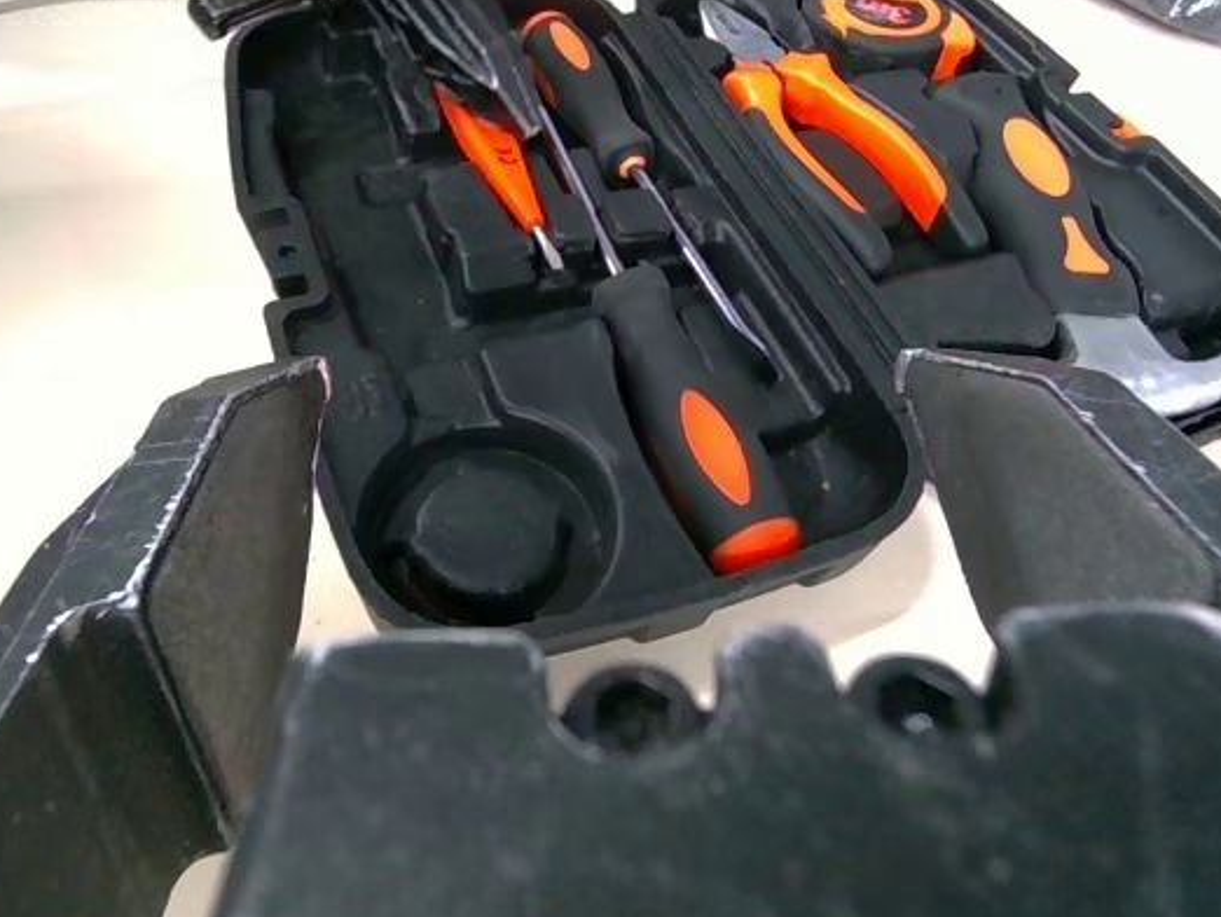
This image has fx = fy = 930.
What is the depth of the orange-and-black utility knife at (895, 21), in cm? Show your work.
Real size ≈ 6.1 cm
Endpoints: (809, 15), (972, 27)
Apparent size = √((972 - 809)² + (27 - 15)²) = 163 px
Depth = focal length · real size / apparent size = 930 · 6.1 / 163 = 34.8 cm
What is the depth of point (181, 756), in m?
0.063
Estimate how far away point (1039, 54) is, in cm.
33.5
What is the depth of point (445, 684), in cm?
4.9
